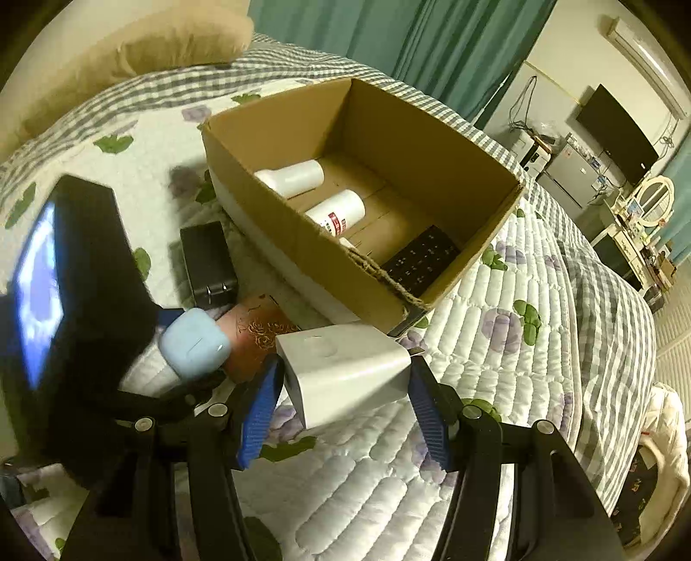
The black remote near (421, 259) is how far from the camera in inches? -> I'd say 9.7 inches.
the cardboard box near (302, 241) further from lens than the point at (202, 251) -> Nope.
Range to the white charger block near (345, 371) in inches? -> The camera is 3.6 inches from the white charger block near (345, 371).
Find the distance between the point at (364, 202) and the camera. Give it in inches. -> 11.1 inches.
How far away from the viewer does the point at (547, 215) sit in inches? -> 15.5 inches.
